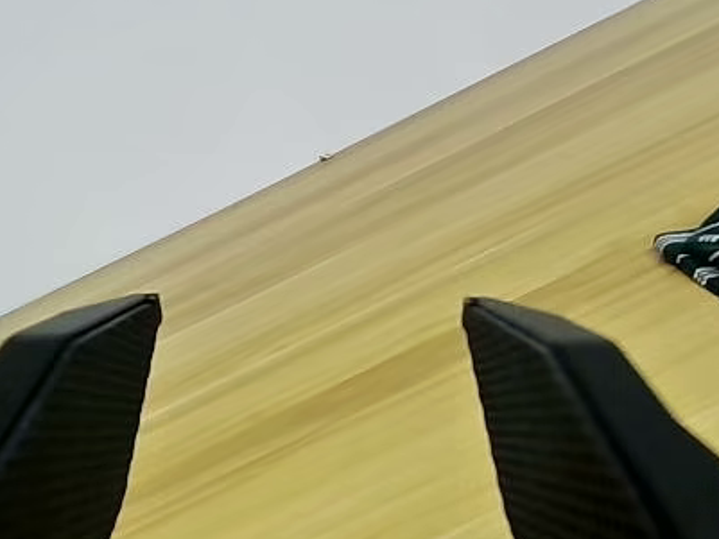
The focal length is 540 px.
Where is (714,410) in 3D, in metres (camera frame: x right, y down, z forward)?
(0.150, 0.060, 0.256)

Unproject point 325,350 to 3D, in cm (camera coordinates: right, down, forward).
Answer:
(-2.5, 5.9, 39.8)

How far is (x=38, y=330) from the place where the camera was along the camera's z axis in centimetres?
7.0

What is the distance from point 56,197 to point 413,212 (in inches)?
21.44

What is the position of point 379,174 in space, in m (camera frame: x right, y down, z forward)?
(0.023, -0.115, 0.658)

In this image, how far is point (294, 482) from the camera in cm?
30.0

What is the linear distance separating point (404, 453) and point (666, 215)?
242 mm

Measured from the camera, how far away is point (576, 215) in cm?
42.7

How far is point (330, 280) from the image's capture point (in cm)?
48.8

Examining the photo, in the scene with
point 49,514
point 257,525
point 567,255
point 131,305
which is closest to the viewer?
point 49,514

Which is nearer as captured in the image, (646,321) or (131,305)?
(131,305)

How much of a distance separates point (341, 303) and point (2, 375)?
0.385m

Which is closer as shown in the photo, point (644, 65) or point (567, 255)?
point (567, 255)

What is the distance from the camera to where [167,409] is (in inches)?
15.98

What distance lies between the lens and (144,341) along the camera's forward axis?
0.091 meters

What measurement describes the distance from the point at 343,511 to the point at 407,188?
388mm

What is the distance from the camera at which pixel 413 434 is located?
30.1 centimetres

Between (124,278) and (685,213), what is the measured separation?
0.635 meters

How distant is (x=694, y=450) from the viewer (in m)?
0.061

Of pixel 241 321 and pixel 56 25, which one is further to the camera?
pixel 56 25

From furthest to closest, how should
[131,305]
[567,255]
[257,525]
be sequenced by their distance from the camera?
[567,255]
[257,525]
[131,305]

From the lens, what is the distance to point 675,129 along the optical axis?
48.5 centimetres

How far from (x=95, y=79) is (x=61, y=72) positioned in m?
0.045
